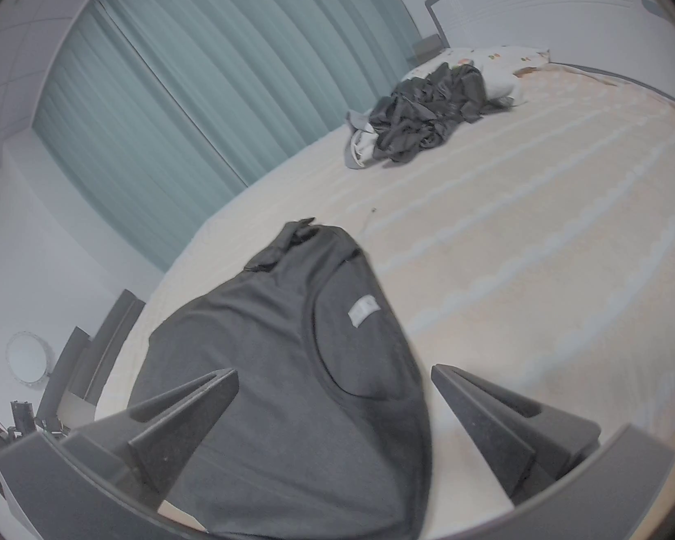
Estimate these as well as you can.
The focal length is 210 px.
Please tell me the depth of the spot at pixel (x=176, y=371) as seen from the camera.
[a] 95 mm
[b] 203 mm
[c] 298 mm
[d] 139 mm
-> [c]
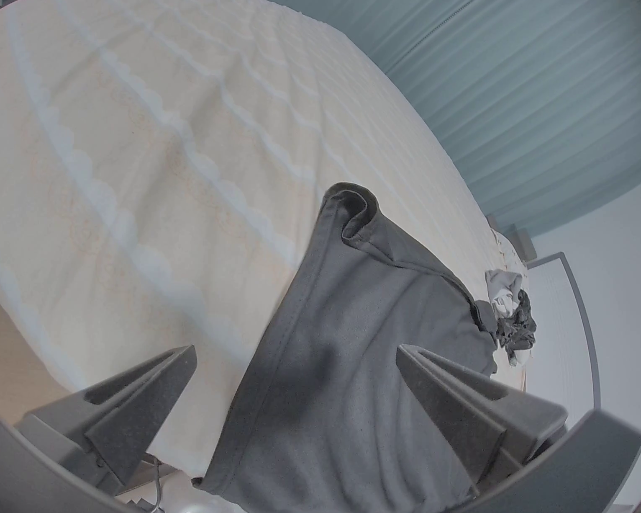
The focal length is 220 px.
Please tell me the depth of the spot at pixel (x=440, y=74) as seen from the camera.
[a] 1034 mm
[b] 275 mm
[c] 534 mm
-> [a]
